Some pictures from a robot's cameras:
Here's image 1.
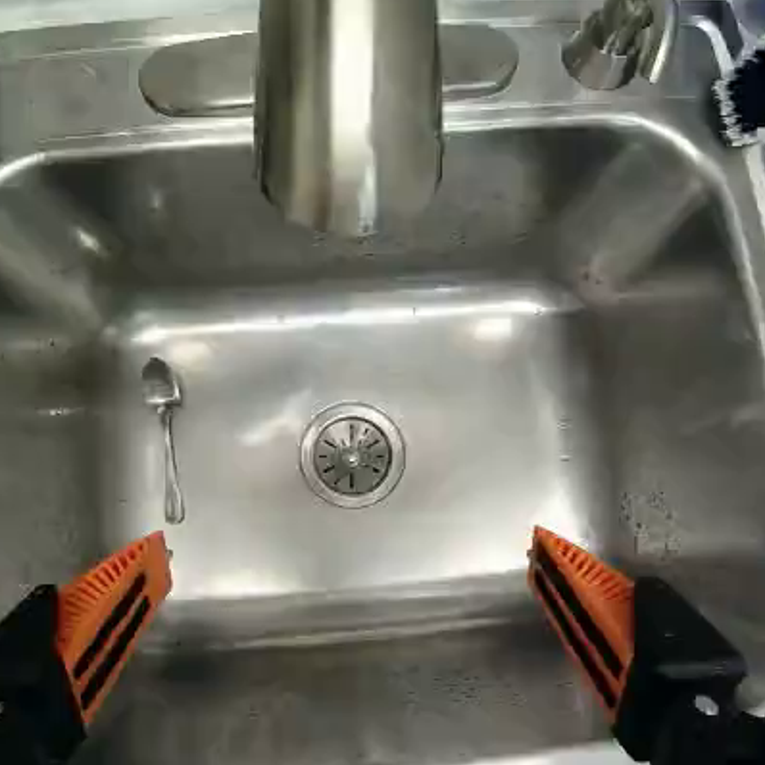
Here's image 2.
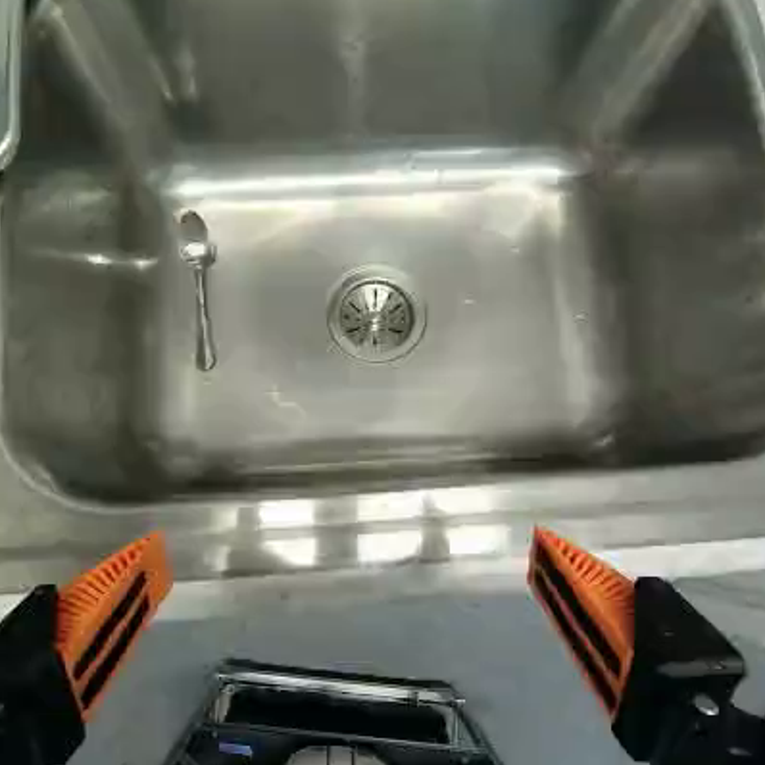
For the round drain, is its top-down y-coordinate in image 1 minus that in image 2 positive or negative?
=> positive
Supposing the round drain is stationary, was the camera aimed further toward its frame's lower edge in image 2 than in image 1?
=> yes
